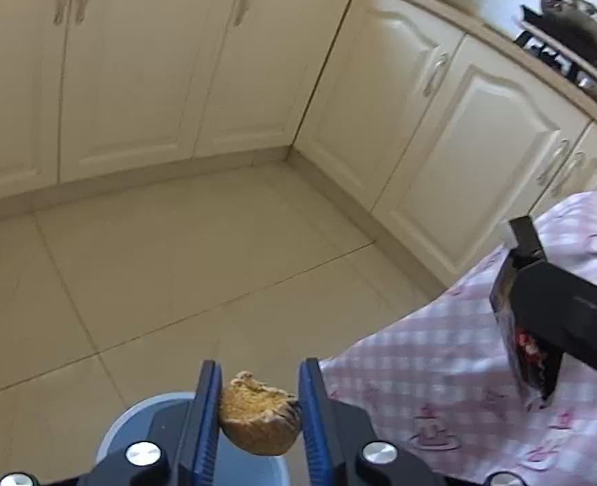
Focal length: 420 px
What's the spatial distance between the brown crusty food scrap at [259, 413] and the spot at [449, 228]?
roughly 119.5 centimeters
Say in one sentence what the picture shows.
The picture shows a gripper holding a brown, crusty scrap over a light-blue round container in a kitchen with cream cabinets and a tiled floor.
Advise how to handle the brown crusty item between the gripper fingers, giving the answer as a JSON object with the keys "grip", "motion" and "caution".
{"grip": "light but steady, from both sides", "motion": "keep it over the round container and open the fingers slowly to release it", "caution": "it looks crumbly, so squeezing hard could break it and scatter crumbs"}
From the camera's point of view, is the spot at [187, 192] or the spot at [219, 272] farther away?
the spot at [187, 192]
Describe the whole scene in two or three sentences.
A gripper with two dark blue-lined fingers holds a brown, crusty piece of what looks like food above a round light-blue container on a tiled kitchen floor. To the right, a pink-and-white checked cloth is draped, and another dark gripper holds a crumpled, dark package in front of it. Cream cabinets with metal handles line the back, with part of a stove visible at the top right.
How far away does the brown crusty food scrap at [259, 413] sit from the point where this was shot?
roughly 11.1 centimeters
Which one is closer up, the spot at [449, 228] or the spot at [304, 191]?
the spot at [449, 228]
